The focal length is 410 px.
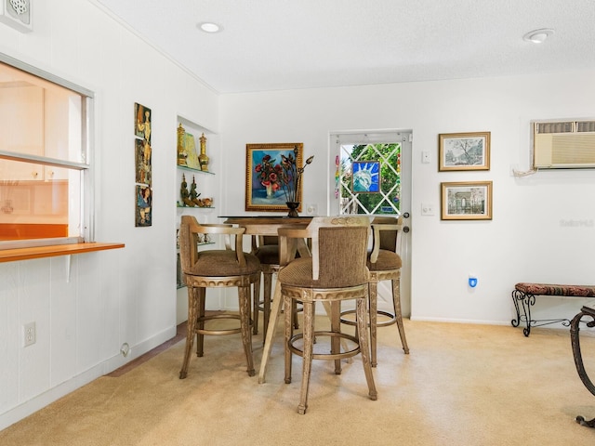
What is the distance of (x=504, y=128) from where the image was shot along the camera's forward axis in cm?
404

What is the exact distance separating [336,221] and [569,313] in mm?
3073

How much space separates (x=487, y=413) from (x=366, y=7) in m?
2.53

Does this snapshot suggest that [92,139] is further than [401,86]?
No

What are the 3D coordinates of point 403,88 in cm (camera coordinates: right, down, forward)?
(109, -138, 424)

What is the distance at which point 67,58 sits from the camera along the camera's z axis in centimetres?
240

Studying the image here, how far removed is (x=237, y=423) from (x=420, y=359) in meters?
1.54

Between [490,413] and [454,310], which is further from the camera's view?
[454,310]

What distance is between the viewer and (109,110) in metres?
2.77

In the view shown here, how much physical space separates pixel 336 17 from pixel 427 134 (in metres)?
1.79

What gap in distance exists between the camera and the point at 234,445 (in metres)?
1.83

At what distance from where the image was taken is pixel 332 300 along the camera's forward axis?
2.20 m

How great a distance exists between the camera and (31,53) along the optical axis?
2.15 metres

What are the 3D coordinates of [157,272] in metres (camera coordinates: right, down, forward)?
(-1.14, 0.40, 3.36)

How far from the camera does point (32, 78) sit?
221 cm

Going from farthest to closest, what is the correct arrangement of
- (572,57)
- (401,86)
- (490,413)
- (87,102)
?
(401,86)
(572,57)
(87,102)
(490,413)

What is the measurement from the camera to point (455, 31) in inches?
120

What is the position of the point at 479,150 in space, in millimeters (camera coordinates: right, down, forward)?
(1795, -712, 4070)

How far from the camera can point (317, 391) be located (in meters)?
2.40

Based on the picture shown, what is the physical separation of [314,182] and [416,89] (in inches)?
55.3

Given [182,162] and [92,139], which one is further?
[182,162]

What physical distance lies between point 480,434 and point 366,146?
3.12 metres

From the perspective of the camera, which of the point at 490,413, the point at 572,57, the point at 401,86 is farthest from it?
the point at 401,86
